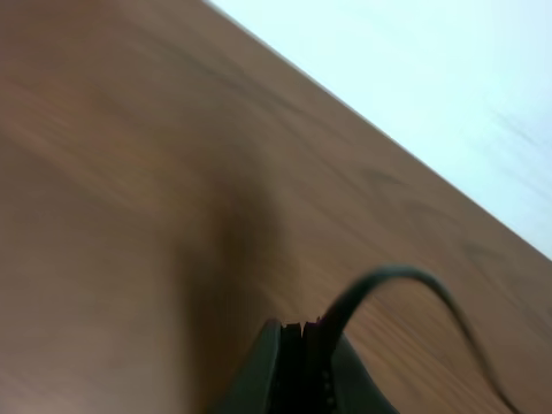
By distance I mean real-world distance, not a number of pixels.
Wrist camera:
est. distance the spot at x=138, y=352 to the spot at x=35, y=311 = 95 millimeters
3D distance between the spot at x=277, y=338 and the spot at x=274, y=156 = 438 millimeters
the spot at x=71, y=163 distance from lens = 405 millimeters
